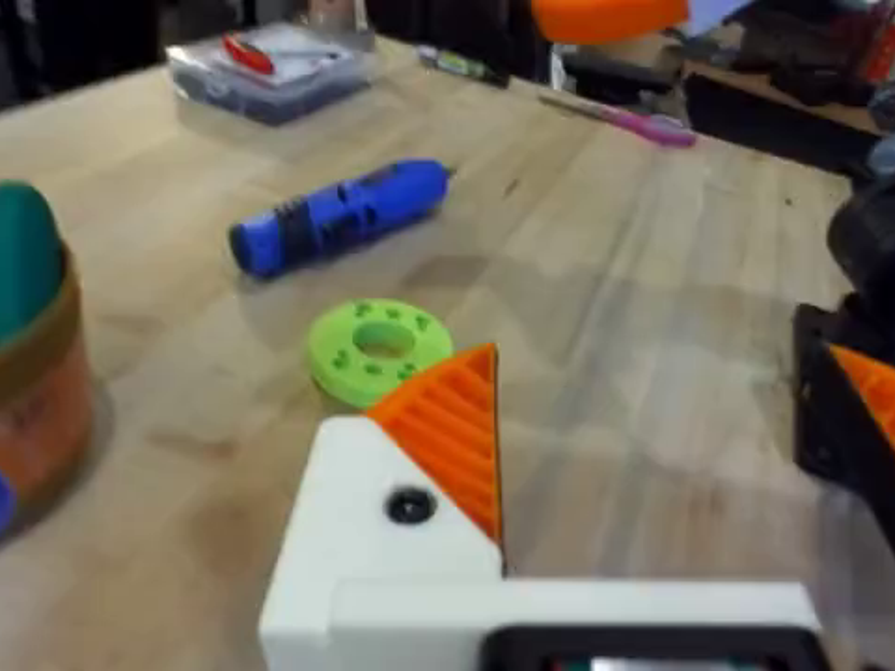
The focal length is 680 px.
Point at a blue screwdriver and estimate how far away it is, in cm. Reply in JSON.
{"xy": [338, 211], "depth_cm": 50.3}
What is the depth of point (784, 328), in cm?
55.6
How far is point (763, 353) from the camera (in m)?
0.52
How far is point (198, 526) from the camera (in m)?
0.32
